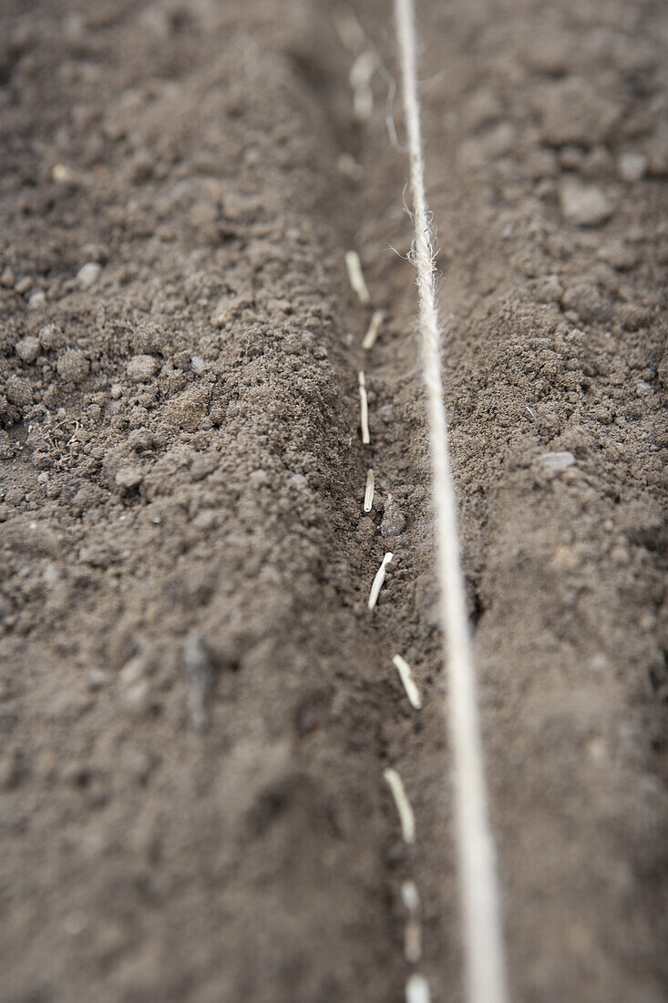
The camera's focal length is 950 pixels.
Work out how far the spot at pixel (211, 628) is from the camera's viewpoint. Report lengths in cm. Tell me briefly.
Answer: Maybe 13.5 cm.
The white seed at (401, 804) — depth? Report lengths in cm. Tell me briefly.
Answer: Close to 13.4 cm.
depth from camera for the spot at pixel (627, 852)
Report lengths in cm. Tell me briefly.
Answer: About 11.9 cm.
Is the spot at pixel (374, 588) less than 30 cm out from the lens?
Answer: Yes
